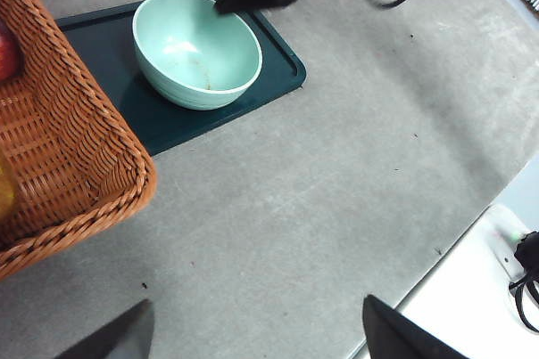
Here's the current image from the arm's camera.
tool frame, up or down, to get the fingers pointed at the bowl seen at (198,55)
Up
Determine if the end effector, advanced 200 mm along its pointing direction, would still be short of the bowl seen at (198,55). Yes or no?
Yes
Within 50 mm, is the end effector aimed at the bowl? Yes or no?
No
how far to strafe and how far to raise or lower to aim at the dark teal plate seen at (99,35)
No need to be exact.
Left: 161 mm, up: 94 mm
